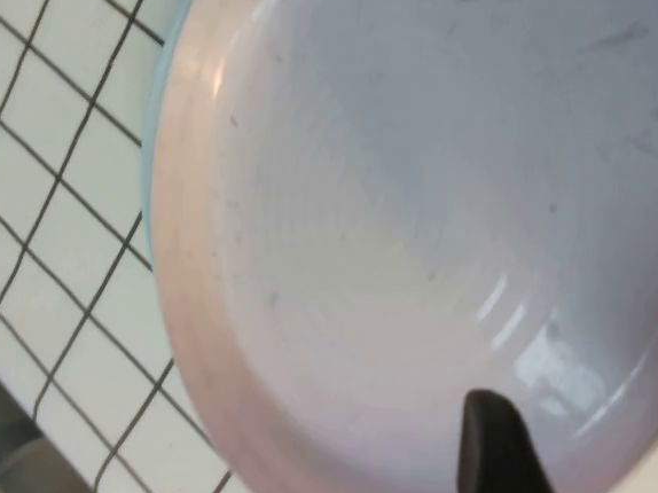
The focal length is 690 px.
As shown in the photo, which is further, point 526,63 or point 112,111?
point 112,111

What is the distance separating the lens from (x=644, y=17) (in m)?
0.179

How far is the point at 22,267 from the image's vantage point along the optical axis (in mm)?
301

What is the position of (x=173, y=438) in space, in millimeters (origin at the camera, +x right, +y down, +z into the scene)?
(-60, 75, 269)

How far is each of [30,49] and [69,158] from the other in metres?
0.049

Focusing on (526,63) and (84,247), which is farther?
(84,247)

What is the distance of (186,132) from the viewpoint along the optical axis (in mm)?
243

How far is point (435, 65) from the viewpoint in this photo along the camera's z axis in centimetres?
20.5

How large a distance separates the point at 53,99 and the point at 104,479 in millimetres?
160

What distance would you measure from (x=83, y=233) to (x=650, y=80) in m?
0.211

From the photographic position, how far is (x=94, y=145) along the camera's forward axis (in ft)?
0.897

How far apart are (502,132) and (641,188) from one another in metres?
0.039

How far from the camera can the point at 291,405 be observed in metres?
0.238

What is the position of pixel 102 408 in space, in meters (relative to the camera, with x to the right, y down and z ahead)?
(-0.094, 0.067, 0.286)

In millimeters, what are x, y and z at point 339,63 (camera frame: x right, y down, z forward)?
(3, -58, 218)

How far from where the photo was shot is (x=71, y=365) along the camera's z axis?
11.49 inches

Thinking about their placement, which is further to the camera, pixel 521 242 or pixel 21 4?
pixel 21 4

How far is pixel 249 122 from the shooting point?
0.236 m

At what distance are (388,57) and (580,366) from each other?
0.105 metres

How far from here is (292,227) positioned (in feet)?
0.759

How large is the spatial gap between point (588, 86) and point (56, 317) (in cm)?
22.5
